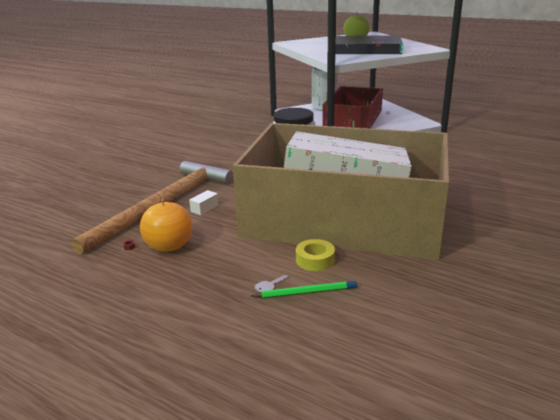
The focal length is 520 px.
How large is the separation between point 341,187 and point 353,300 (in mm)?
160

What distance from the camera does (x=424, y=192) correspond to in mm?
700

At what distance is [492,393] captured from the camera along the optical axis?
20.59 inches

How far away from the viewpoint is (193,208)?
0.89 meters

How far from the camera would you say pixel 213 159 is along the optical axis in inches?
43.57

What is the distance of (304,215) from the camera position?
765 millimetres

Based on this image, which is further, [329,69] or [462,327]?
[329,69]

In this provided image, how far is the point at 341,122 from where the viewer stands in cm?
120.1

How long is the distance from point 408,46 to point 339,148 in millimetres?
512

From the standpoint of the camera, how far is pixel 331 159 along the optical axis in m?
0.77

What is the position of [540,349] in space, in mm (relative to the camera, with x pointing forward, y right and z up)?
(575, 286, -153)

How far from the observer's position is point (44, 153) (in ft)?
3.84

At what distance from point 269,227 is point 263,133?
0.18 meters

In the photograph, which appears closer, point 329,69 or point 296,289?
point 296,289

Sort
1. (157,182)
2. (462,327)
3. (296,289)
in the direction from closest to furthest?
(462,327)
(296,289)
(157,182)

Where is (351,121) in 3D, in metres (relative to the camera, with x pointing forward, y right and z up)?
(1.192, 0.162, 0.202)

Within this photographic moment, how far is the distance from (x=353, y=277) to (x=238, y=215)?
0.662 ft

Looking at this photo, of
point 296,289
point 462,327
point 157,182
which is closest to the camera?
point 462,327

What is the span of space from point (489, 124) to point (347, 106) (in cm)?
35.8

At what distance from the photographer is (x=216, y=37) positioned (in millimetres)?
2524

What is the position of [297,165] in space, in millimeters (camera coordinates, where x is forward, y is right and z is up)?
(780, 25, 66)

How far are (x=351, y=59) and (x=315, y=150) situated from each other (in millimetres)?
400
